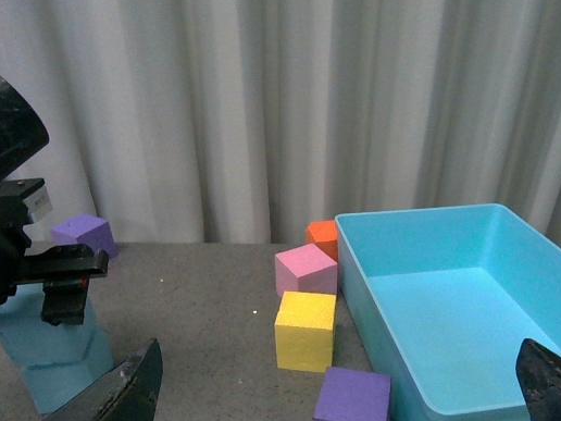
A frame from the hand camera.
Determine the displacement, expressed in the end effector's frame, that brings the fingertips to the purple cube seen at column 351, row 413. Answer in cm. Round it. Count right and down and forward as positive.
(+4, +21, +16)

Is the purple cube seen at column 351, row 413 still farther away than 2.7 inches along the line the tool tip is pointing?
Yes

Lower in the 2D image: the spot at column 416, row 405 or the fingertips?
The spot at column 416, row 405

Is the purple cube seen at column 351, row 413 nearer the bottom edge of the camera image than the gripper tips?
Yes

